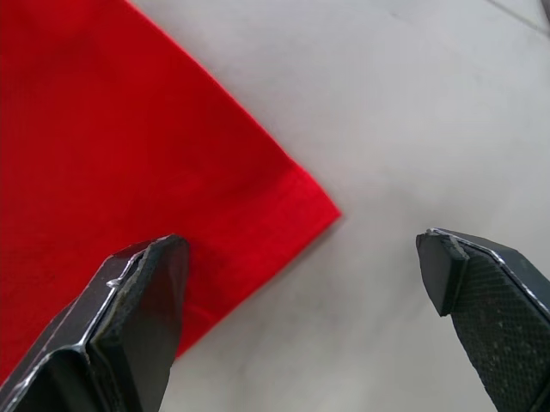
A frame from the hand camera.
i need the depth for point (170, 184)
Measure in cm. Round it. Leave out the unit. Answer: 10
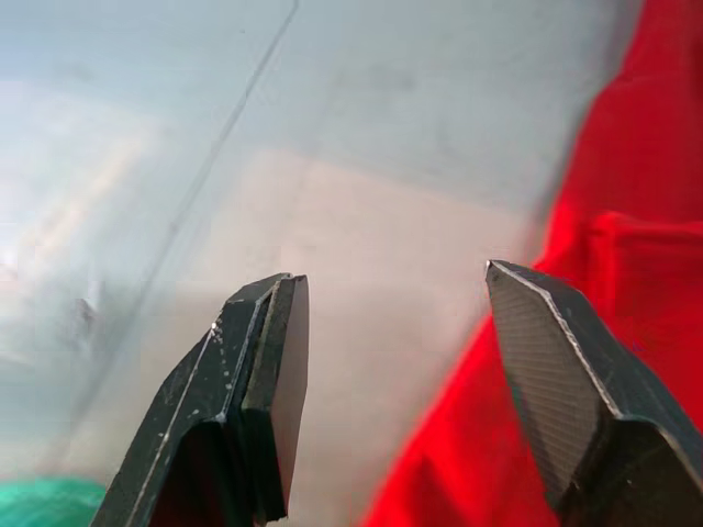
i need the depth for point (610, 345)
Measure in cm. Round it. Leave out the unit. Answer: 6
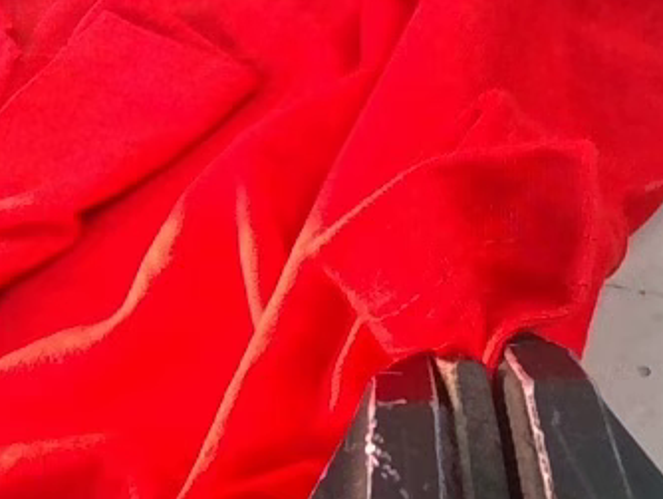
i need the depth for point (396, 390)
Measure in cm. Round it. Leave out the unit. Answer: 8
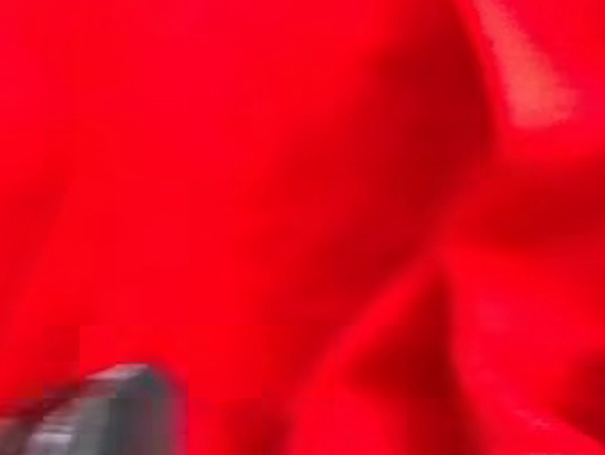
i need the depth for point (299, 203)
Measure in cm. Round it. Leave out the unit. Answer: 11
